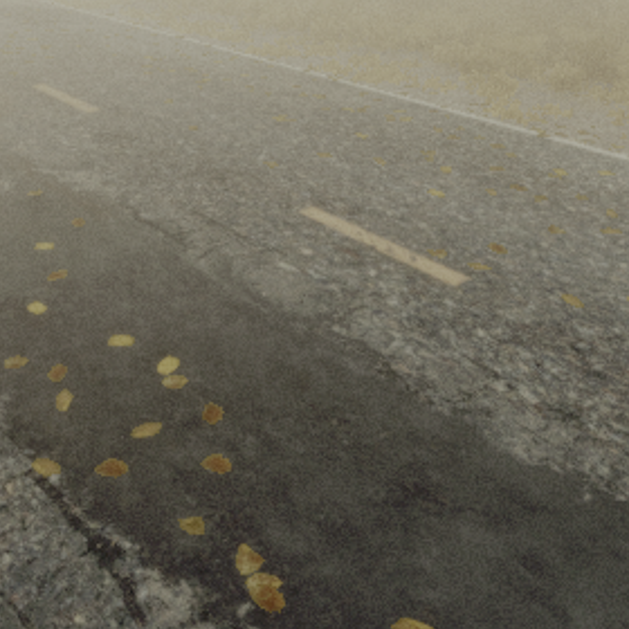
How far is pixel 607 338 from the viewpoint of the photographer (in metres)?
4.86

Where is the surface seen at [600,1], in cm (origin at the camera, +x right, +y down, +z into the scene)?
(589, -658, 1510)

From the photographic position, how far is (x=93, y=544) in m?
3.36

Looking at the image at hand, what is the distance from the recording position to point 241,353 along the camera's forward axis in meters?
4.47

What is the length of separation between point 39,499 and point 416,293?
277cm

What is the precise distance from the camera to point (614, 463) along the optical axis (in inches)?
157

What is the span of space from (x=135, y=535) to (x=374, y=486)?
114 centimetres

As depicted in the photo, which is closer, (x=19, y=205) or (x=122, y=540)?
(x=122, y=540)

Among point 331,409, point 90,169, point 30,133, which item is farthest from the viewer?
point 30,133

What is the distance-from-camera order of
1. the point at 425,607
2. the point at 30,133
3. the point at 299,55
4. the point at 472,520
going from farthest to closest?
the point at 299,55 → the point at 30,133 → the point at 472,520 → the point at 425,607

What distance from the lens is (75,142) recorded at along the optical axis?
23.4ft

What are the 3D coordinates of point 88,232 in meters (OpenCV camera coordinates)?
(-1.82, -0.66, 5.58)

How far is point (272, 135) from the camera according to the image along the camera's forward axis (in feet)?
24.9

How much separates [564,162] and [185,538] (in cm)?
572

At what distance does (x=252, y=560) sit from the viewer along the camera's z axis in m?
3.34

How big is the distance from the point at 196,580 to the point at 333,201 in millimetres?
3731

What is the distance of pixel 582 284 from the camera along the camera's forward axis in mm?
5401

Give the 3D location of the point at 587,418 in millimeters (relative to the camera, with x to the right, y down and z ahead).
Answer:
(1379, 485, 4240)

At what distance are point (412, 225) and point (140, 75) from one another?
537 centimetres

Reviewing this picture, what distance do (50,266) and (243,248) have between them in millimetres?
1463

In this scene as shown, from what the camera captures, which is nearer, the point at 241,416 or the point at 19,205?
the point at 241,416

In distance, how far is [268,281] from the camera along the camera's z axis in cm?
513

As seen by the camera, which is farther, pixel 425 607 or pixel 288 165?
pixel 288 165
